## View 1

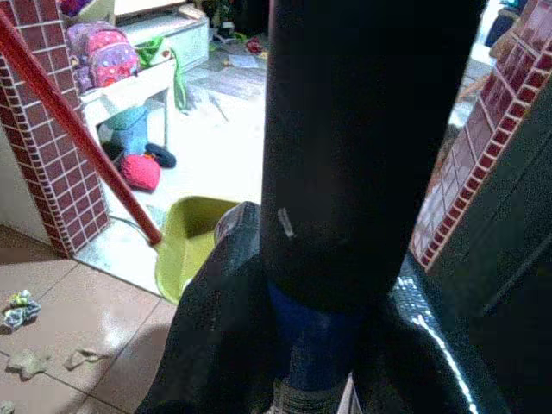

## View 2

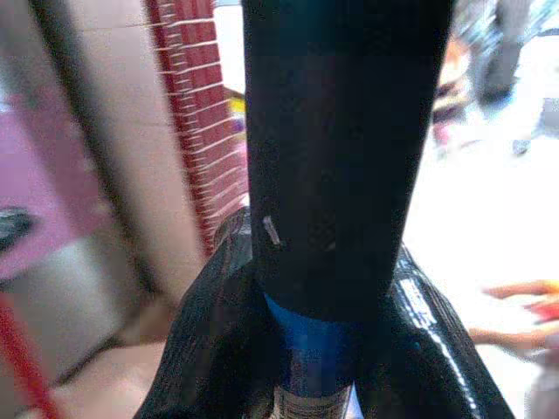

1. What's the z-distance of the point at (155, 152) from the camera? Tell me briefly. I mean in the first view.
51.3in.
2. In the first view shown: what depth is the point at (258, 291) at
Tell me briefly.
Maybe 2.4in.
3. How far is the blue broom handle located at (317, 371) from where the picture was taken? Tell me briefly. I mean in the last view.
2.6in or so.
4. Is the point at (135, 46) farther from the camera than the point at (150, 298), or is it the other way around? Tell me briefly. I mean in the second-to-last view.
Looks like the point at (135, 46).
